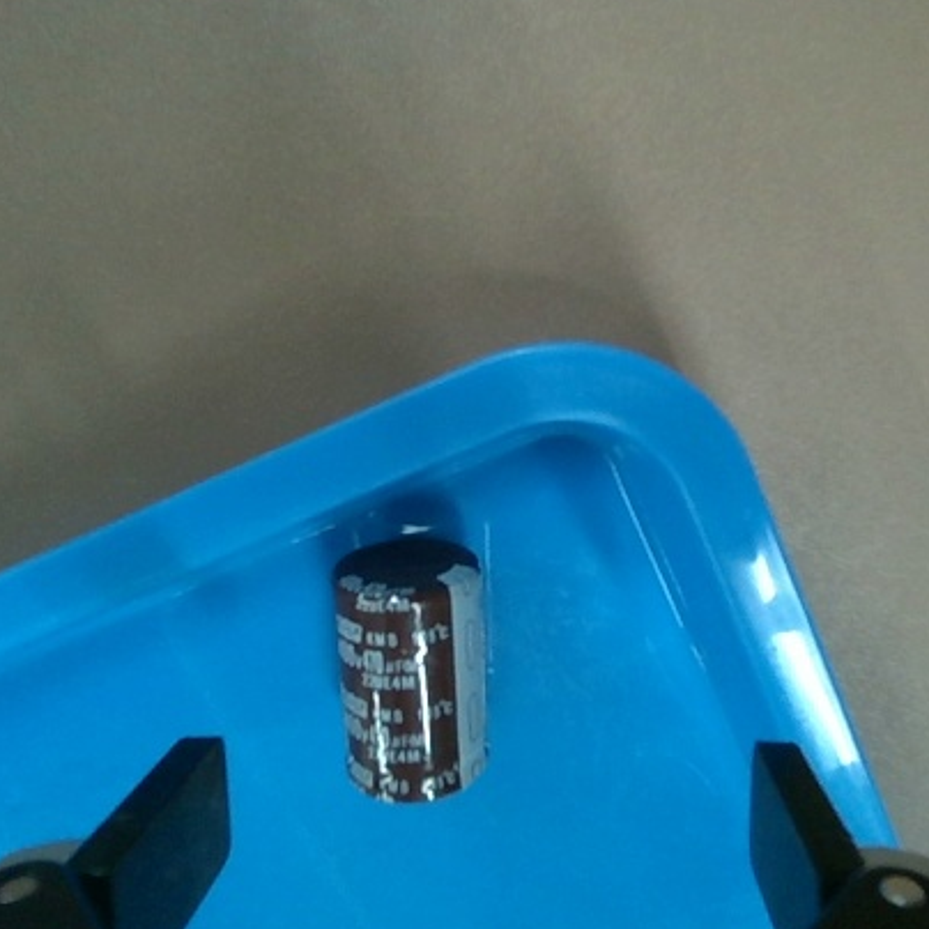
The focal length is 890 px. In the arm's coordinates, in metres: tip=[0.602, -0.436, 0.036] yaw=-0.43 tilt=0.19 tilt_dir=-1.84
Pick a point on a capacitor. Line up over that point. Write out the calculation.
Capacitor: at (412, 672)
Going straight down, the gripper lands at: (491, 731)
Offset right in the image: about -0.014 m
Offset up in the image: about 0.019 m
Image right, in the arm's axes = (cos(yaw), sin(yaw)) = (cos(-0.43), sin(-0.43)) = (0.909, -0.417)
Image up, in the arm's axes = (-sin(yaw), cos(yaw)) = (0.417, 0.909)
Move = offset right * image right + offset up * image up = -0.014 * (0.909, -0.417) + 0.019 * (0.417, 0.909) = (-0.005, 0.023) m
Target = tip + move = (0.602, -0.436) + (-0.005, 0.023) = (0.597, -0.413) m
Length of the move = sqrt((-0.005)^2 + 0.023^2) = 0.024 m
Lined up already (within 0.02 m)? 0.024 >= 0.02, so no
